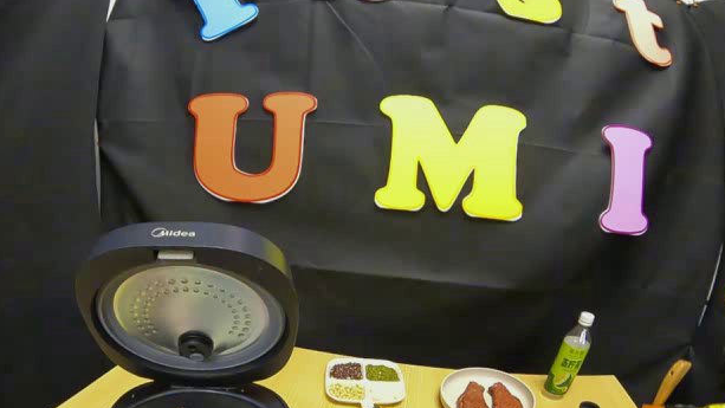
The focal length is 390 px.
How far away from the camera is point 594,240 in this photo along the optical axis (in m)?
0.751

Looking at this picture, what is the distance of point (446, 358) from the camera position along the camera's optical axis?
30.77 inches

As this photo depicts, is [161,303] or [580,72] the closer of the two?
[161,303]

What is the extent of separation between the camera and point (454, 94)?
776 millimetres

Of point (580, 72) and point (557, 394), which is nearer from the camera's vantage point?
point (557, 394)

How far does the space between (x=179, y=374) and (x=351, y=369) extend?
39.6cm

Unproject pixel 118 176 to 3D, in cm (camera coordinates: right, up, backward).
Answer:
(-59.0, 9.7, -79.1)

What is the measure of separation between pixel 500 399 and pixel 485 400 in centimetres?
3.3

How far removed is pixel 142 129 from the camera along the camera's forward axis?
2.545 feet

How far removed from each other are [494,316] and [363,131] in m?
0.535

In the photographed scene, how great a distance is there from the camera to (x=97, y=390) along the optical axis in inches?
17.40

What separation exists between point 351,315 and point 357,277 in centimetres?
9.6

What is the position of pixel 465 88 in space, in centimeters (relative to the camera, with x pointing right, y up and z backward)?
(23.1, 28.9, -77.4)

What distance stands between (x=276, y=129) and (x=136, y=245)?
1.898 feet

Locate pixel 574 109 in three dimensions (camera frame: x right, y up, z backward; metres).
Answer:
(0.503, 0.265, -0.766)

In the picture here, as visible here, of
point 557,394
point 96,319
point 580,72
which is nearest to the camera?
point 96,319

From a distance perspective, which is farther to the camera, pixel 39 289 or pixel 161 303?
pixel 39 289

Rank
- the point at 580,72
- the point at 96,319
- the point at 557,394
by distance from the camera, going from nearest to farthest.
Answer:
1. the point at 96,319
2. the point at 557,394
3. the point at 580,72

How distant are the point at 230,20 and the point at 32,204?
2.199ft

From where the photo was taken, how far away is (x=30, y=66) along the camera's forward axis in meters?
0.561

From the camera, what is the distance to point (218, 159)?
2.578 feet

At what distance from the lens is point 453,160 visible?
30.68 inches

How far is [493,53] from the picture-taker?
2.485 ft
